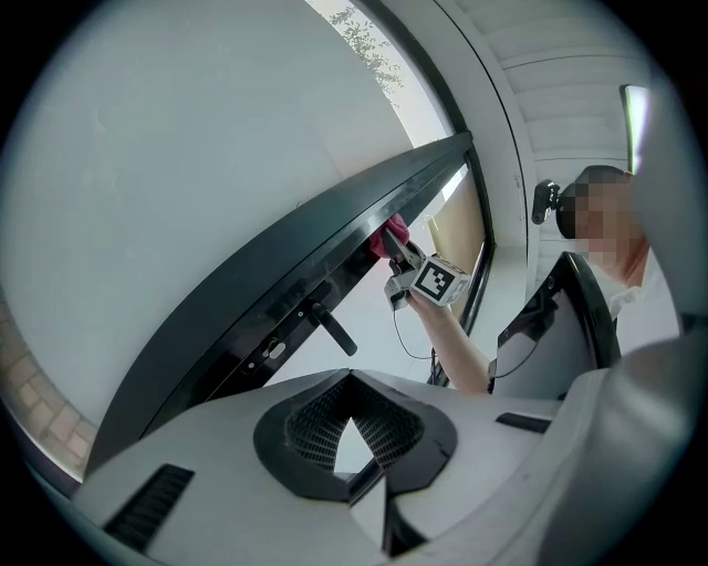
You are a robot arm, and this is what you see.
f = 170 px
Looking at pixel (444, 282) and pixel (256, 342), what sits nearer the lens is pixel (256, 342).
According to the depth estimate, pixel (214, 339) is 16.6cm from the camera.
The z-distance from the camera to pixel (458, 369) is 27.2cm.
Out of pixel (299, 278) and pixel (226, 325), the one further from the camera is pixel (299, 278).
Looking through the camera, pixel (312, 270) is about 24.7cm away.
